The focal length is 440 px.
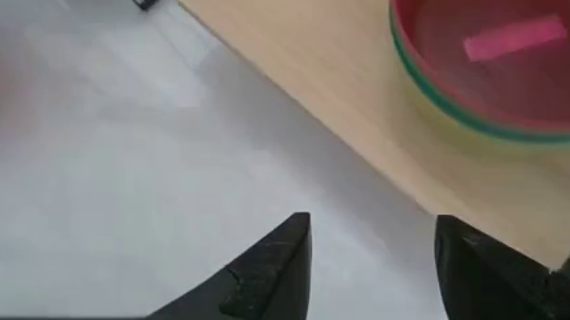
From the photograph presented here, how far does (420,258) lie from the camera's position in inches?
13.60

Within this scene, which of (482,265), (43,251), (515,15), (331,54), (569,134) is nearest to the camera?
(482,265)

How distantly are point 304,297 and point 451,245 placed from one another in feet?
0.106

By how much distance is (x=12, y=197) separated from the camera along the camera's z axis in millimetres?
434

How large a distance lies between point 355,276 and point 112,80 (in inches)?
12.07

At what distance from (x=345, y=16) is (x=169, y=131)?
234 mm

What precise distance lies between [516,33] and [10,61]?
495 mm

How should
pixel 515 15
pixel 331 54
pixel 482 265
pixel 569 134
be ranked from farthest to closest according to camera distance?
pixel 331 54 → pixel 515 15 → pixel 569 134 → pixel 482 265

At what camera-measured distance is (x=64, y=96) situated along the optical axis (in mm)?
460

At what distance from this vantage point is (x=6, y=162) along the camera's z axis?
1.469 ft

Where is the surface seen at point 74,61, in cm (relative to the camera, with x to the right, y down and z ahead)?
(-21.5, -10.2, 47.2)

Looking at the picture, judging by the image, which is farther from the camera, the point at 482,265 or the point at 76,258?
the point at 76,258

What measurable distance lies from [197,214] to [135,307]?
9.1 centimetres

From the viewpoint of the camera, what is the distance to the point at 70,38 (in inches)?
18.99

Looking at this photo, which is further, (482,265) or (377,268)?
(377,268)

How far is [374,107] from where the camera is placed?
229 mm

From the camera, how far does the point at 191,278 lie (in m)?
0.377

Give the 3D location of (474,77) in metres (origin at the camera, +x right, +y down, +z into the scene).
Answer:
(0.086, -0.038, 0.190)

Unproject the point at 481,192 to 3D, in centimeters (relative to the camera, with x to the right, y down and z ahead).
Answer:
(9.6, 1.6, 20.4)

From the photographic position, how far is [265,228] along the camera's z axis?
14.88 inches

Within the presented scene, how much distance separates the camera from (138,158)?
42.2 cm

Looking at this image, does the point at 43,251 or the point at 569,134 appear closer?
the point at 569,134

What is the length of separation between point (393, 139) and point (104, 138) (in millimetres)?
313
